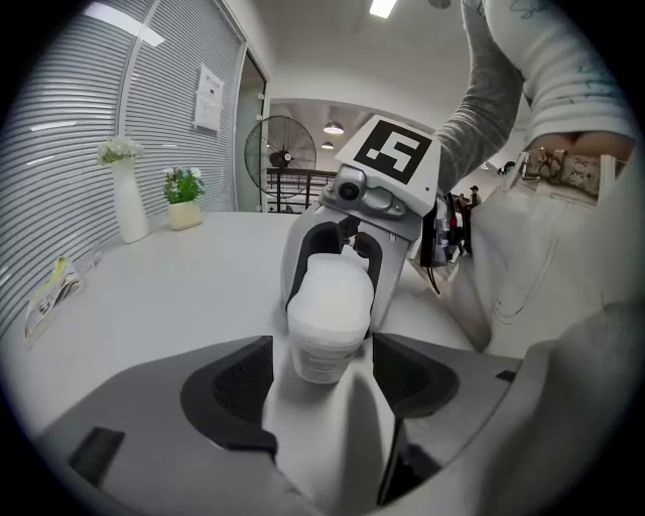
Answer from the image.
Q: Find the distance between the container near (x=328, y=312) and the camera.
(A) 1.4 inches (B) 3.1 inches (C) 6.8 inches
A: (B) 3.1 inches
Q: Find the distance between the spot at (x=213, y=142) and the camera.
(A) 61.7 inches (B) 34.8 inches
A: (B) 34.8 inches
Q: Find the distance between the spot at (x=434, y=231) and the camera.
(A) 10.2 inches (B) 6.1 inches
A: (B) 6.1 inches
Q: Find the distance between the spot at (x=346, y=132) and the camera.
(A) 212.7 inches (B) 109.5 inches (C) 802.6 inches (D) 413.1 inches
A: (B) 109.5 inches
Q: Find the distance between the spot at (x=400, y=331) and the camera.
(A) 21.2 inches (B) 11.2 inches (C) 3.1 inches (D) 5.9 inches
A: (D) 5.9 inches
